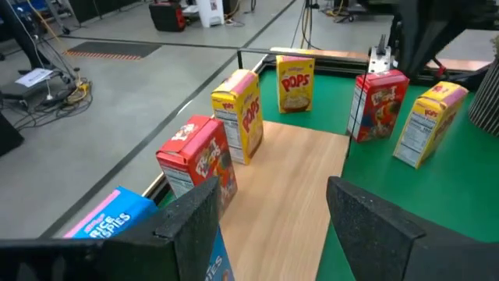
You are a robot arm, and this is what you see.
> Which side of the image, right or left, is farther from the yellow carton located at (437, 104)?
left
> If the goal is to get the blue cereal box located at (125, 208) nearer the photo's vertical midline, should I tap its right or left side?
left
